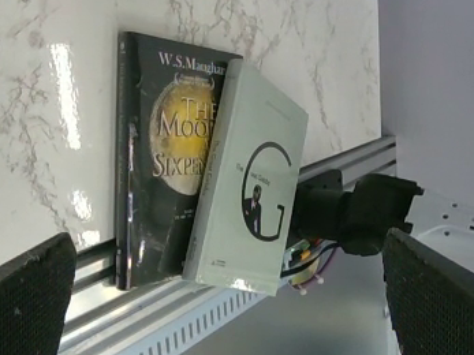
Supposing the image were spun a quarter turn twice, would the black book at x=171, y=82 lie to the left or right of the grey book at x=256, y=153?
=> right
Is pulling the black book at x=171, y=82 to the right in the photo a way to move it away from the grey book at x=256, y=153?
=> no
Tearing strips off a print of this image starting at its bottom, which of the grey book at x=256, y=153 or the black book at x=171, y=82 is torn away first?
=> the grey book
